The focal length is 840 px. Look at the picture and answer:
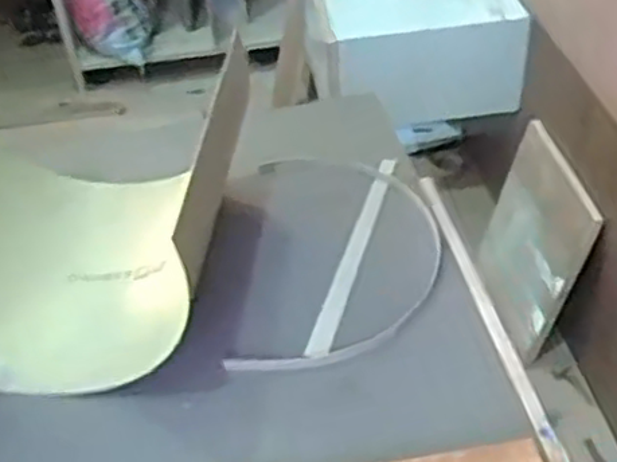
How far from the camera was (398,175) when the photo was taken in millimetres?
967

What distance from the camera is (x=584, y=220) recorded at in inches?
55.45

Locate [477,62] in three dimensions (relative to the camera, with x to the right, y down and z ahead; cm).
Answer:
(31.5, -31.4, 157.8)

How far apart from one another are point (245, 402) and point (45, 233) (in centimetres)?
32.1

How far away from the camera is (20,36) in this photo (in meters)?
2.111

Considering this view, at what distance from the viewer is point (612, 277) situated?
1.463m

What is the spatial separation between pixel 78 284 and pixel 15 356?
10.8cm

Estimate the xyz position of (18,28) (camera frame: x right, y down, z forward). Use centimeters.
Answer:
(-73.5, -51.2, 210.4)

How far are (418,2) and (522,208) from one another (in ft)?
1.423

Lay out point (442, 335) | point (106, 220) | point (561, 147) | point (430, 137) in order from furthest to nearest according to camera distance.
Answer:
1. point (430, 137)
2. point (561, 147)
3. point (106, 220)
4. point (442, 335)

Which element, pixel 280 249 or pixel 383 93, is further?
pixel 383 93

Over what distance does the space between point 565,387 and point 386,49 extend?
690 mm

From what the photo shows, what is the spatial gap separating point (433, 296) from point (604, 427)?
2.533ft

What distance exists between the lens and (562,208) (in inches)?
59.08

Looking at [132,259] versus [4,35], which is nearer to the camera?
[132,259]

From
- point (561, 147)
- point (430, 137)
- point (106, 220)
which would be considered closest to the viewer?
point (106, 220)

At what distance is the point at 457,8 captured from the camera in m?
1.557

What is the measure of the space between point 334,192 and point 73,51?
1278mm

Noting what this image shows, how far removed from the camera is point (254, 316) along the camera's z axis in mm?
846

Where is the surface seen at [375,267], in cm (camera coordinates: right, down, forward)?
(6.8, 3.8, 86.1)

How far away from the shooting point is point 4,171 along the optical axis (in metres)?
0.950

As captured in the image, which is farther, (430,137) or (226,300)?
(430,137)

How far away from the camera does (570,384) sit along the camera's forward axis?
60.58 inches
